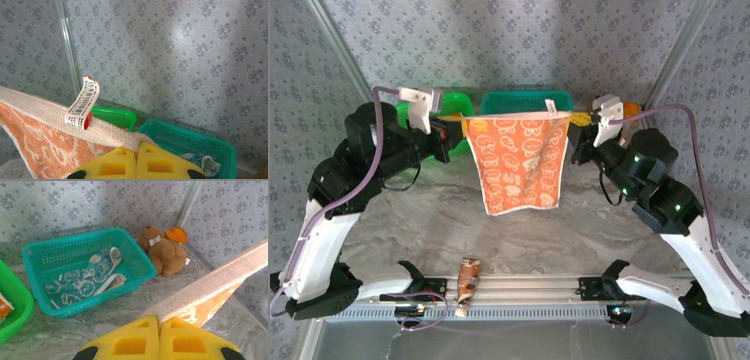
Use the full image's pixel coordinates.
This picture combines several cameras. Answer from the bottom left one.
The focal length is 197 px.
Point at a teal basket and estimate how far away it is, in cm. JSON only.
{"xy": [138, 263], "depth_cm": 71.6}
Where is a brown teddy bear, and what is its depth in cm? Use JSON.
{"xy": [164, 252], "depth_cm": 74.2}
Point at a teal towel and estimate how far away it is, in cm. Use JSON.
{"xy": [79, 283], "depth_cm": 60.1}
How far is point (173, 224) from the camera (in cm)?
106.4
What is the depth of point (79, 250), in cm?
70.1
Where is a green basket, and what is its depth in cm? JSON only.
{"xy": [16, 310], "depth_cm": 52.3}
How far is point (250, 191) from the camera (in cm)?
73.8
